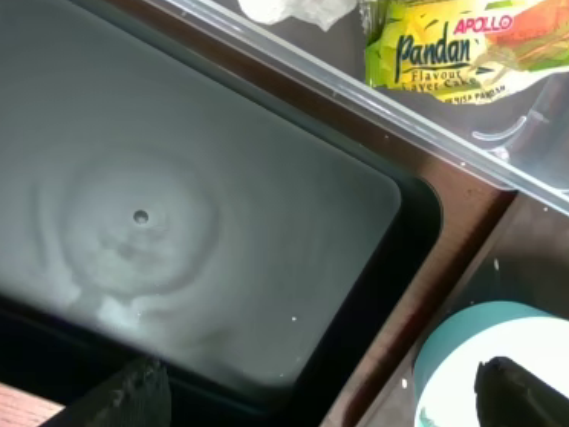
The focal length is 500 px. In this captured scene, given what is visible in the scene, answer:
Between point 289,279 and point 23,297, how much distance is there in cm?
14.8

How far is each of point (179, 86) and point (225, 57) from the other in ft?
0.09

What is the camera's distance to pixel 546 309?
11.86 inches

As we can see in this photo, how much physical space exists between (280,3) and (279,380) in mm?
213

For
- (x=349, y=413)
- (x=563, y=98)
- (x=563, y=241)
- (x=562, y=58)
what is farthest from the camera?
(x=349, y=413)

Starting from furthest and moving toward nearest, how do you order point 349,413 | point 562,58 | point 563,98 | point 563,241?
point 349,413 > point 563,241 > point 563,98 > point 562,58

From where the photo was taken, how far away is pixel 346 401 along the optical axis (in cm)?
31.4

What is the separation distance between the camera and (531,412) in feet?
0.23

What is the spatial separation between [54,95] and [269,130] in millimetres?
110

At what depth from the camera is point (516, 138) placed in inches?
10.52

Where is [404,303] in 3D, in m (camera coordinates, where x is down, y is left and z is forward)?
(0.055, -0.073, 0.297)

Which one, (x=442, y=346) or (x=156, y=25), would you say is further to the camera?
(x=442, y=346)

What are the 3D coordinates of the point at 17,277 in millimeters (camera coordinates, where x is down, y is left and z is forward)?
(35, 146, 282)

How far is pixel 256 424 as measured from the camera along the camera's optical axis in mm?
304

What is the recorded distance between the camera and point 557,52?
0.23 meters

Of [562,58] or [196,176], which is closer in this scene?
[562,58]

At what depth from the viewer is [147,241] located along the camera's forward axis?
279mm

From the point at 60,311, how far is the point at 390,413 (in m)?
0.21

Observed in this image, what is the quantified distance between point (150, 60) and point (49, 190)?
3.43 inches

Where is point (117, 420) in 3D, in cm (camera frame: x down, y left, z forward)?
(3.3, 2.7, 8.2)

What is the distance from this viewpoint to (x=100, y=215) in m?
0.27

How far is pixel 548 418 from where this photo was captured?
66 millimetres

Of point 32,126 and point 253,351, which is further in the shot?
point 253,351
